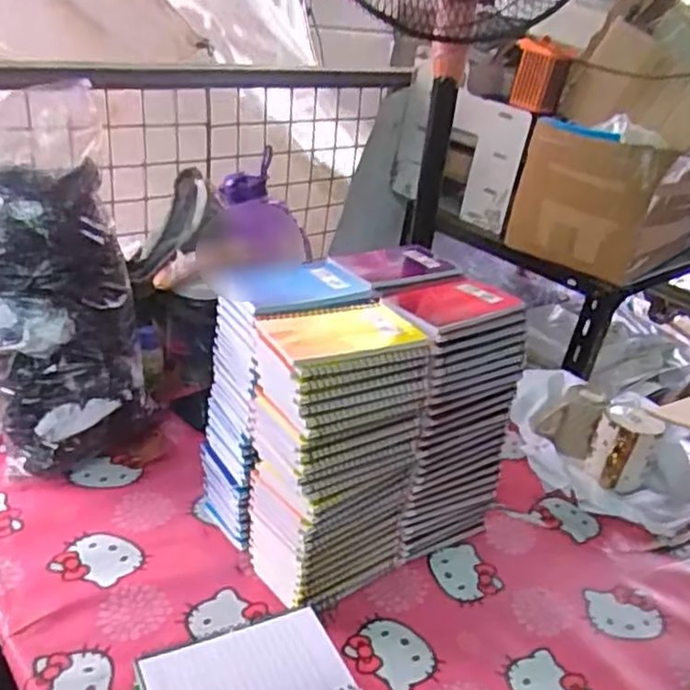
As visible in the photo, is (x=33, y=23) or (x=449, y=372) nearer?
(x=449, y=372)

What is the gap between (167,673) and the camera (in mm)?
472

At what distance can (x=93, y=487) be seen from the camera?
0.810 meters

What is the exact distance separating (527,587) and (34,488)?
557 mm

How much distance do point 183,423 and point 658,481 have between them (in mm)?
624

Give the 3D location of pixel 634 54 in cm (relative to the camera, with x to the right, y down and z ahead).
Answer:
(44.9, -44.9, 110.5)

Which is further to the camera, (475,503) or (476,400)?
(475,503)

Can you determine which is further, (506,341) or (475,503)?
(475,503)

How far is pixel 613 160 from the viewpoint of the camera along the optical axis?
3.400ft

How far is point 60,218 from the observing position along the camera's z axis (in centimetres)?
76.7

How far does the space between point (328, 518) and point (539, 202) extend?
713 mm

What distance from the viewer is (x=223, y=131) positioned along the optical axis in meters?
1.155

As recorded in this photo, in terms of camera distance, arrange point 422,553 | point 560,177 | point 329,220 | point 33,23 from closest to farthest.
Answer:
point 422,553 → point 33,23 → point 560,177 → point 329,220

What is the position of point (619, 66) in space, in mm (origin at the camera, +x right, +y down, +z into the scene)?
(429, -433, 1111)

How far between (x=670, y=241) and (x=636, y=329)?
1.073ft

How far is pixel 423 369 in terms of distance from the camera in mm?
622

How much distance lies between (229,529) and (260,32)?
1090 millimetres

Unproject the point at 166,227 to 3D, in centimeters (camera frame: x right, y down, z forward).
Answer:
(-26.8, -17.5, 106.7)

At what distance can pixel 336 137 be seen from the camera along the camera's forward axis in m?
1.324

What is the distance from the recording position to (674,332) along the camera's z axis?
1.540 metres

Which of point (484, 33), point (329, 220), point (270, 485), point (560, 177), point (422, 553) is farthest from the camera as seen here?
point (329, 220)

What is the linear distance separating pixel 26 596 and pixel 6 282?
0.322 metres

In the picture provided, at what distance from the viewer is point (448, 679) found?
636mm
